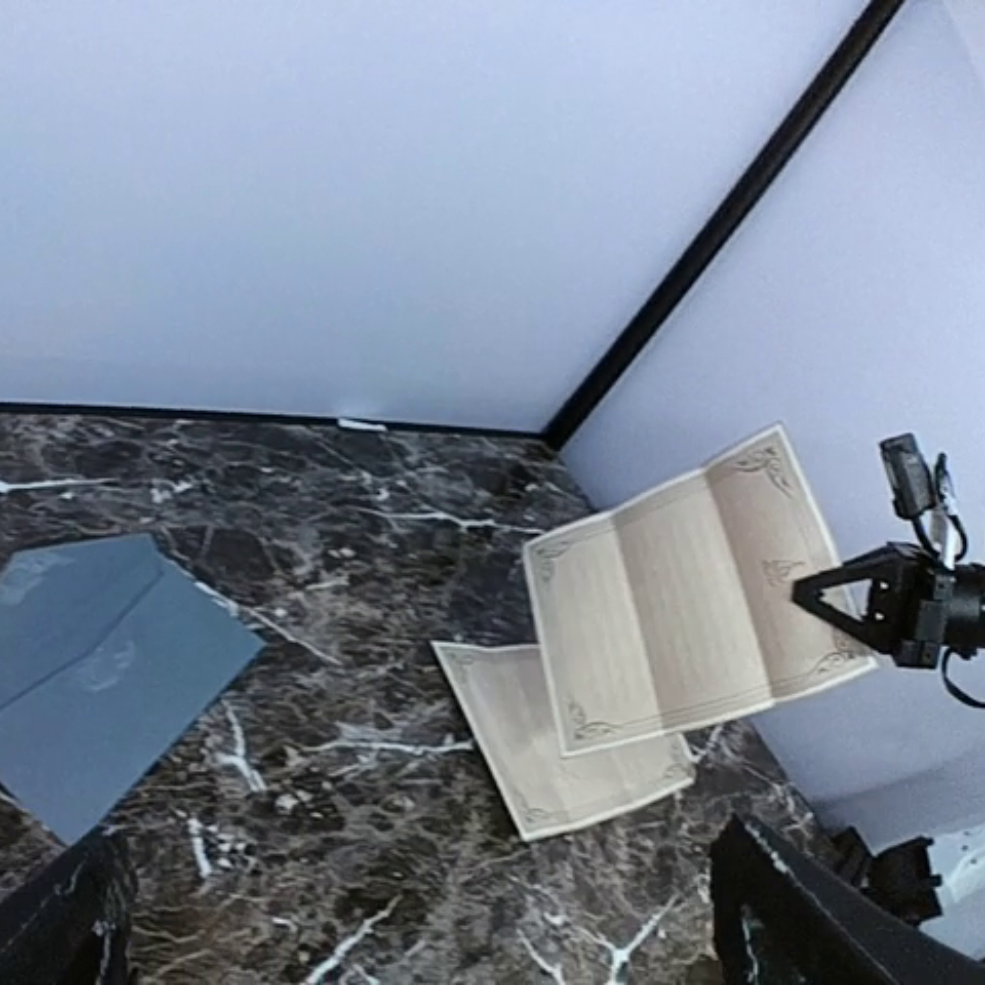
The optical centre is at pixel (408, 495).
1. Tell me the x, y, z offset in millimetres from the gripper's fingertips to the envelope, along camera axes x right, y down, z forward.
-212, 51, 331
